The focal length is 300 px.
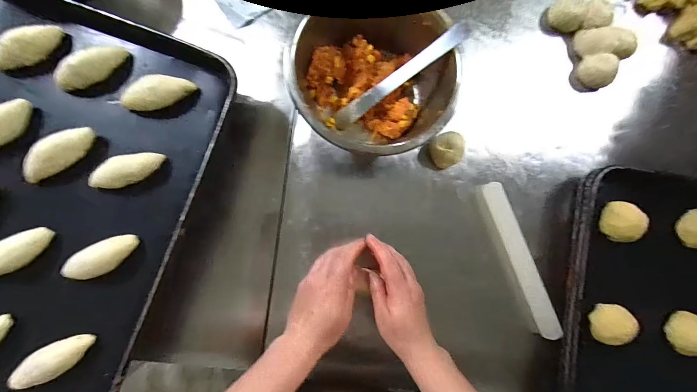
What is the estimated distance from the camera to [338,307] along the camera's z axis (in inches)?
13.55

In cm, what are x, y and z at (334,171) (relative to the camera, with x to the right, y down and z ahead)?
(-2.0, -3.5, 42.2)

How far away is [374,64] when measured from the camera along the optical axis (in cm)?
40.3

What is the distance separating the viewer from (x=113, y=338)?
35.8 cm

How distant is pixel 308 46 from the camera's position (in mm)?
391

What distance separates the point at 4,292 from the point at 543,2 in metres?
0.795

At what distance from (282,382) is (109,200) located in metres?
0.299

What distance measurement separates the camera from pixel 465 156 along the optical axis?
43.3cm

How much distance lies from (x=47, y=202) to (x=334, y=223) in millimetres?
356

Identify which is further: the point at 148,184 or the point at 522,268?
the point at 522,268

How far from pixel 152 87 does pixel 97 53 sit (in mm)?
77

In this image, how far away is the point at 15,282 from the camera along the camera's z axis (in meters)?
0.346

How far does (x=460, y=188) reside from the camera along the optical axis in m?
0.432

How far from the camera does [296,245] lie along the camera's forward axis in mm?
414

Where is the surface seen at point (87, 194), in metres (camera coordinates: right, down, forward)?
(-0.322, -0.002, 0.368)

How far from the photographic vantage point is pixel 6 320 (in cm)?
33.6

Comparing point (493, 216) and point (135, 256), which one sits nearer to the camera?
point (135, 256)

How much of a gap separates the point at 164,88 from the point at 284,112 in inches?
5.84

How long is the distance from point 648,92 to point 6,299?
0.884 meters

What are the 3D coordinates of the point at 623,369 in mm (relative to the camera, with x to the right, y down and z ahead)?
(823, 520, 893)
